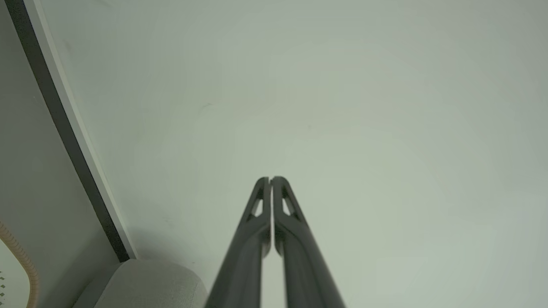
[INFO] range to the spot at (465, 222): 74.2 cm
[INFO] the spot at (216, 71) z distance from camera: 52.0 cm
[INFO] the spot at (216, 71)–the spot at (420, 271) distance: 94.9 cm
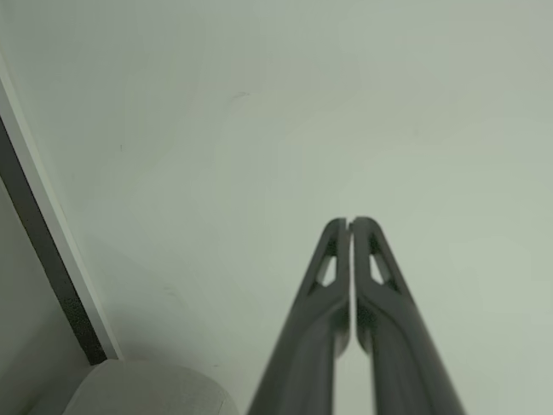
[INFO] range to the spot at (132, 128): 61.6 cm
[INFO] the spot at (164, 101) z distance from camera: 58.7 cm
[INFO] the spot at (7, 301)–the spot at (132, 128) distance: 34.8 cm
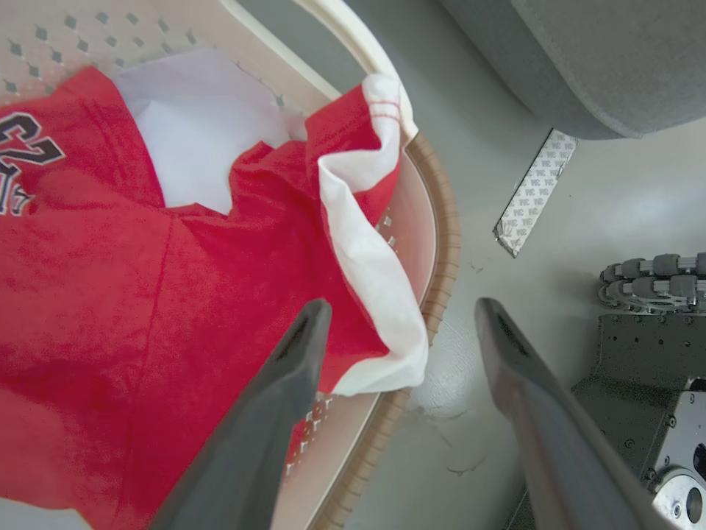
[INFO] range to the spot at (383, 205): 18.2 cm
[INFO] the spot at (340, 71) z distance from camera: 33.2 cm
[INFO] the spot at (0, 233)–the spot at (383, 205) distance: 19.1 cm
